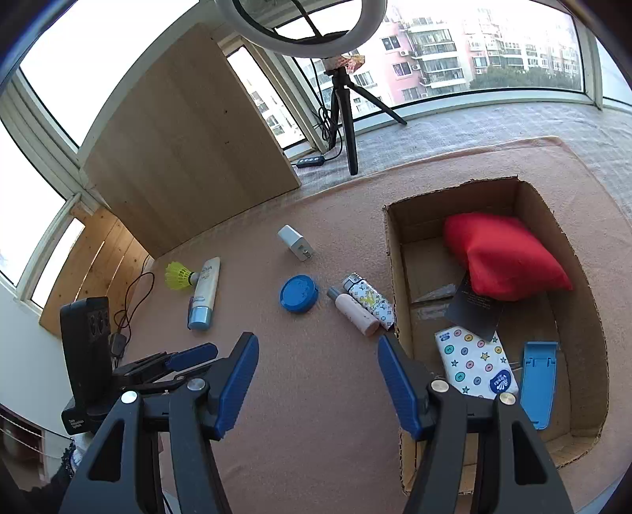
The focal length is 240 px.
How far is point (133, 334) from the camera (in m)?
0.499
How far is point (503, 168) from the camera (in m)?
0.260
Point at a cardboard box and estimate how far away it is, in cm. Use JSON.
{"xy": [422, 265], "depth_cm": 24.7}
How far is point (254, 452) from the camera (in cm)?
22.0
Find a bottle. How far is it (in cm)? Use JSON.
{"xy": [367, 324], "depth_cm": 23.0}
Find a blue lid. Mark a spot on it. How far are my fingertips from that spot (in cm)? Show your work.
Where the fingertips would meet: pixel (319, 341), depth ≈ 12.9 cm
Blue lid: pixel (299, 293), depth ≈ 29.8 cm
Ahead = object depth − fingertip depth = 29.8 − 12.9 = 16.9 cm
Right of the fingertips ≈ -2.3 cm
Down from the fingertips ≈ -1.3 cm
Straight-line distance = √(ahead² + right² + down²) = √(16.9² + (-2.3)² + (-1.3)²) = 17.1 cm
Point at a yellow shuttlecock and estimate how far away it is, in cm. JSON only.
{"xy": [178, 277], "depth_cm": 42.9}
